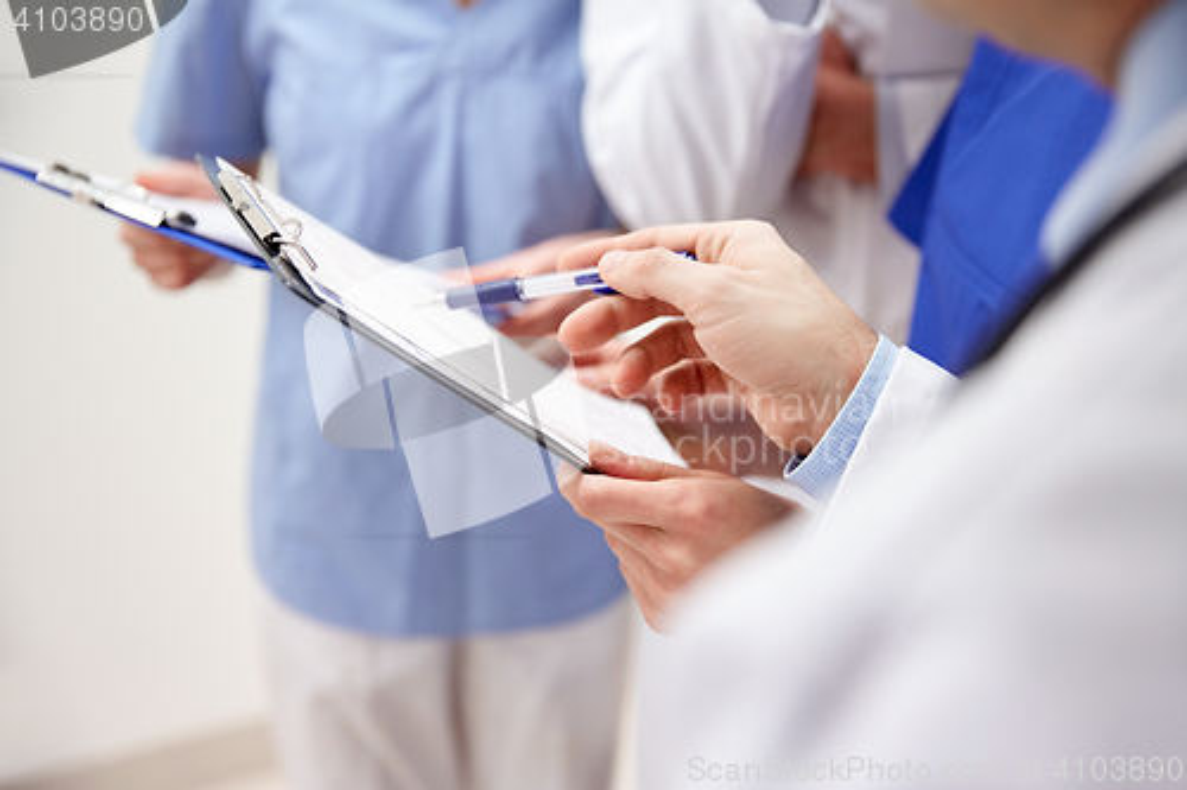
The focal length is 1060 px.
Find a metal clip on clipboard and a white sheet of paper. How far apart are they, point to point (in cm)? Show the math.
Metal clip on clipboard: at (112, 198), depth ≈ 62.5 cm
White sheet of paper: at (466, 333), depth ≈ 59.3 cm
Difference across the image ≈ 22.9 cm
Depth difference = 62.5 - 59.3 = 3.2 cm
Total distance = sqrt(difference across the image^2 + depth difference^2) = sqrt(22.9^2 + 3.2^2) = 23.1 cm
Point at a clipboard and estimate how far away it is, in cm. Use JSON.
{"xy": [383, 338], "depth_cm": 50.5}
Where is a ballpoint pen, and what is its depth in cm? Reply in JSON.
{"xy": [525, 288], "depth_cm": 60.3}
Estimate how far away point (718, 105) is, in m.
0.804
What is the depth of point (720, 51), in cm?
79.0
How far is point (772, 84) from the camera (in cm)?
77.6
